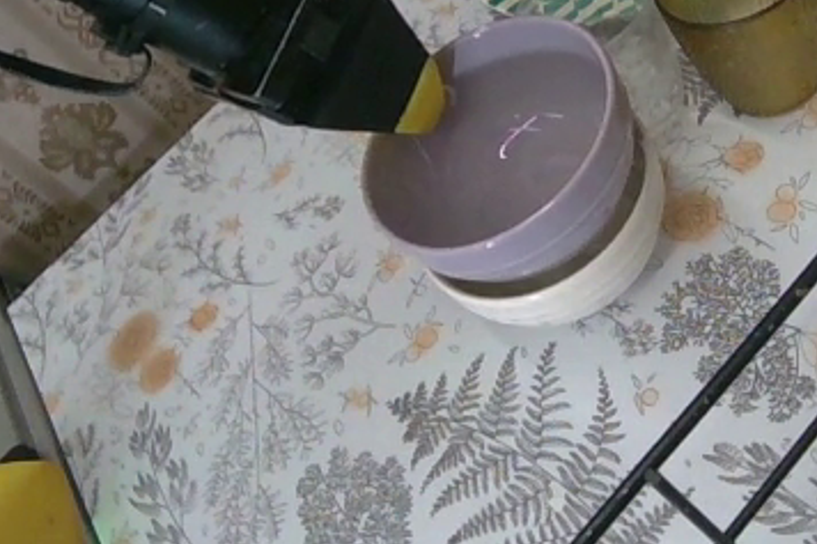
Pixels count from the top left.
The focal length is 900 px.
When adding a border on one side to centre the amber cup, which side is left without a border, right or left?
left

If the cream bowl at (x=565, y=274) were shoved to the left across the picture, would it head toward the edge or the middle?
the middle

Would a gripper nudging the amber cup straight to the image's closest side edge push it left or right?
right

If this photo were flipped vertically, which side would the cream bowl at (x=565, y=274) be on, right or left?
right

